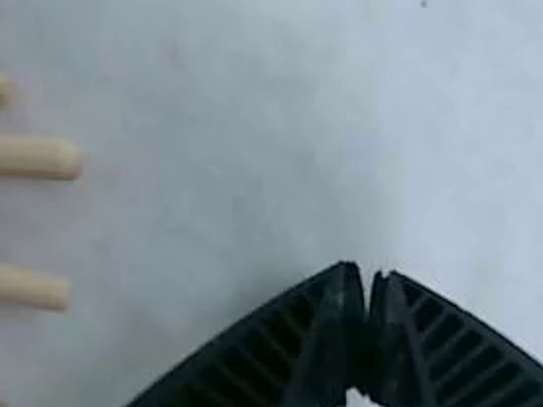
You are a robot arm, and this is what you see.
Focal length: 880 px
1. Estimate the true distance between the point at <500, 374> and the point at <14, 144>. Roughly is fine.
7 centimetres
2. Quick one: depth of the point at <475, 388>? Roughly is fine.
10 centimetres
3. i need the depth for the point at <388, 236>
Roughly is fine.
14 centimetres
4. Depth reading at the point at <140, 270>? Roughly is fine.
14 centimetres
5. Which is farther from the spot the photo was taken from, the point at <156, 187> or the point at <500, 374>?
the point at <156, 187>
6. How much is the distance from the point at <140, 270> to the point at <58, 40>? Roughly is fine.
3 centimetres
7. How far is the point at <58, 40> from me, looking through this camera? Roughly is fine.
13 centimetres
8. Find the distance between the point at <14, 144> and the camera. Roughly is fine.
13 centimetres
